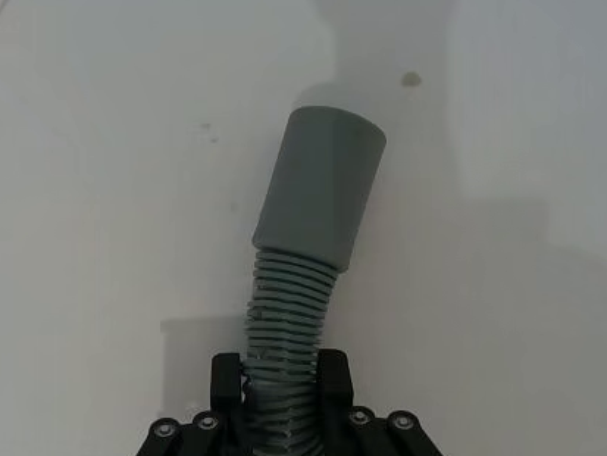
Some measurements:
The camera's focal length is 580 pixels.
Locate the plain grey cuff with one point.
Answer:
(321, 180)
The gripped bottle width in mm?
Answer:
gripped bottle not found
